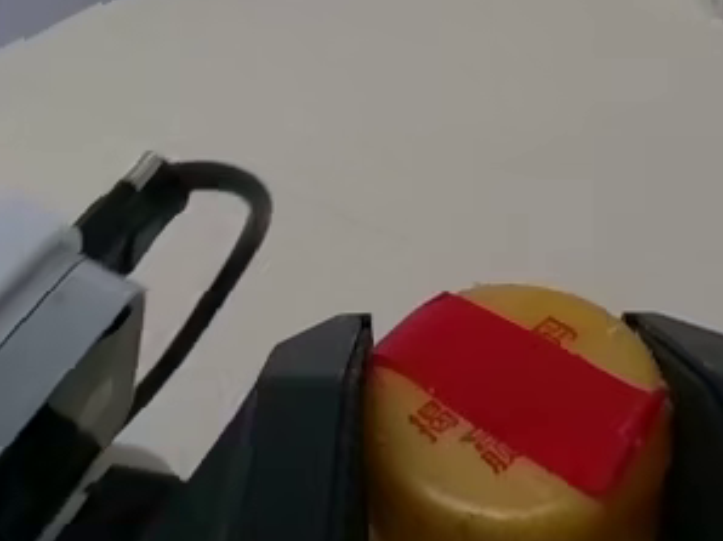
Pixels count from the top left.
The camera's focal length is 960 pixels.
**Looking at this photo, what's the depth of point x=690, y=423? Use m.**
0.079m

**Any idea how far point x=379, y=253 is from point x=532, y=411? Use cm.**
35.8cm

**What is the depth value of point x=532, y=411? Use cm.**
8.3cm

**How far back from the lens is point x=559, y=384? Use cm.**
8.5cm

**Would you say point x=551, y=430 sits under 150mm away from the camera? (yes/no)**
yes

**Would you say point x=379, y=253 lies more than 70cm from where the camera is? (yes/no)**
no

